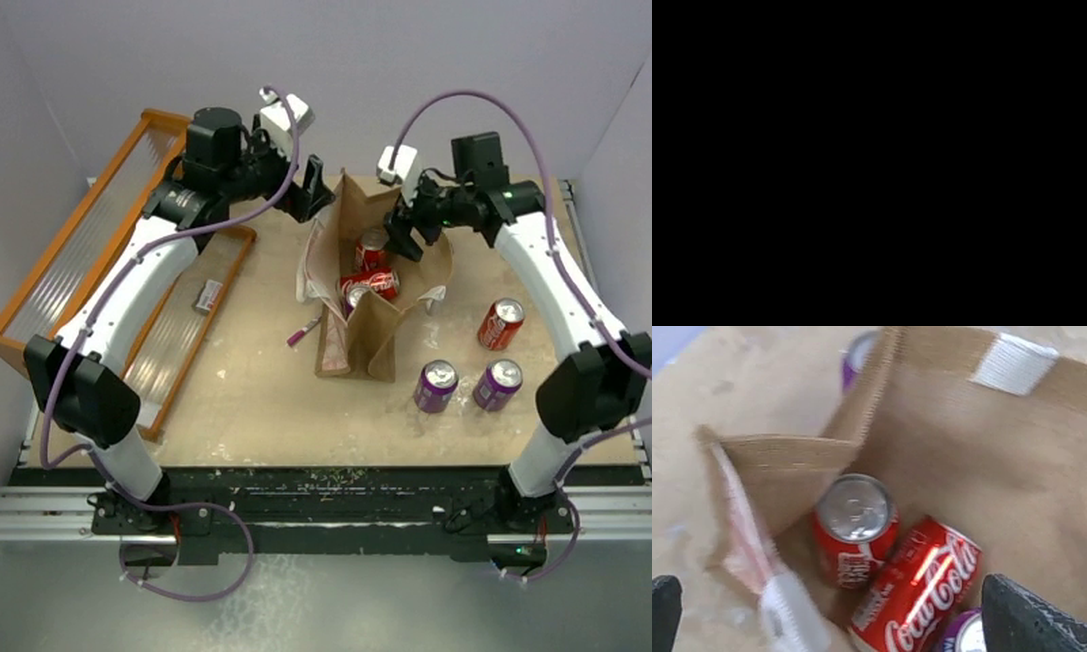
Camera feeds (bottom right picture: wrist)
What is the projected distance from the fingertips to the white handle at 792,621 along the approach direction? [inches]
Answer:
0.9
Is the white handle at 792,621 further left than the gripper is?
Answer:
Yep
